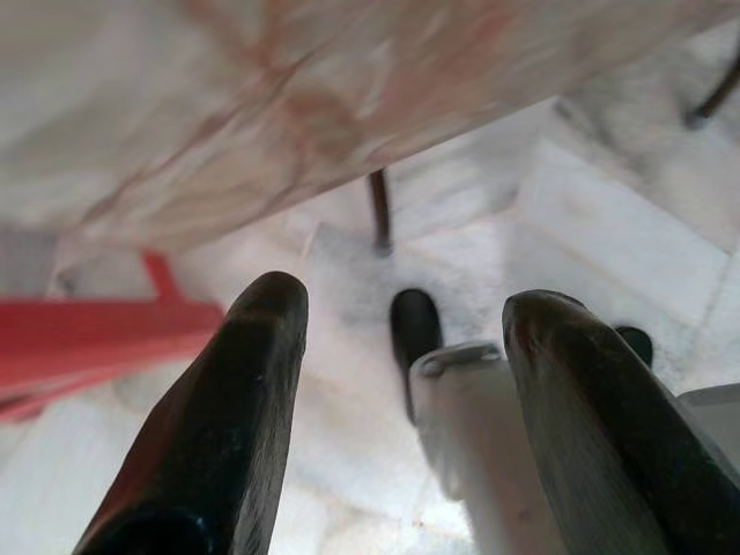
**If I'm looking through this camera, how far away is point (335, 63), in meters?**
About 0.196 meters.

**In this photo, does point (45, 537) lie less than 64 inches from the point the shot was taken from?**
Yes

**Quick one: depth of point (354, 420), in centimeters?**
66.2 centimeters or so.

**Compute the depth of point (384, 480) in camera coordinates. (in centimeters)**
I'd say 65.8 centimeters.

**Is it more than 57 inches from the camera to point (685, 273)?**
No

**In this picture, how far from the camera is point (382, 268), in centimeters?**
The camera is 66.8 centimeters from point (382, 268).

